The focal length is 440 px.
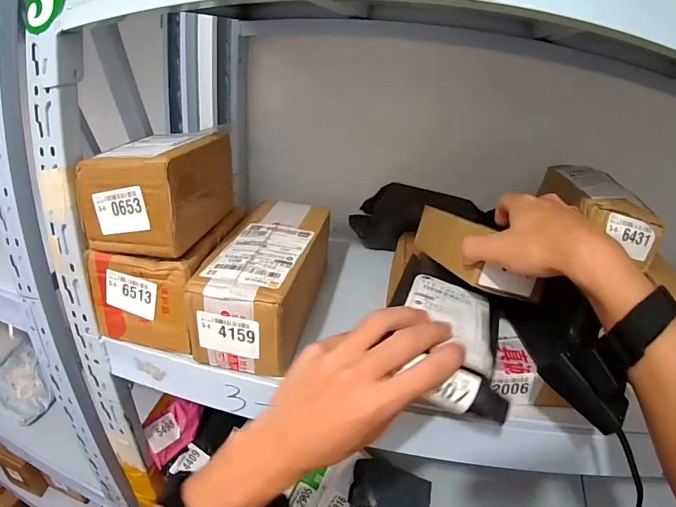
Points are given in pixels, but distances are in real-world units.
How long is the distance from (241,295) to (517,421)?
10.20 inches

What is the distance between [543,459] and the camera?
12.73 inches

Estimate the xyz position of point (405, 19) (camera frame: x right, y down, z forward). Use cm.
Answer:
(10.3, -35.0, 57.5)

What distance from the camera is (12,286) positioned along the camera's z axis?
42.5cm

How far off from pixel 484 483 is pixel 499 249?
539mm

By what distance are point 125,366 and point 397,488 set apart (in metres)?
0.440

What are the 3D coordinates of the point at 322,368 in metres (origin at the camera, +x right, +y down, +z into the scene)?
(-0.009, 0.071, 0.262)

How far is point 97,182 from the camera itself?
340 mm

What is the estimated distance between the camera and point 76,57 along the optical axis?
1.027ft

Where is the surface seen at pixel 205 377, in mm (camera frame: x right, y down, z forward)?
(-126, 118, 388)

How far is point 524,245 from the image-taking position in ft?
0.928

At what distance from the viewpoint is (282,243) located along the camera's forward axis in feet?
1.419

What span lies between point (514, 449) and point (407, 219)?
0.350m

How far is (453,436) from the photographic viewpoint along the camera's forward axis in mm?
339

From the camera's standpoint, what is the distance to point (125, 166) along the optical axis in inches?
13.00

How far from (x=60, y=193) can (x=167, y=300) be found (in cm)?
14.8

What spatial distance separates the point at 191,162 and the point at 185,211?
0.045 metres

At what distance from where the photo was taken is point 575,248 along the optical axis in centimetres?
24.9
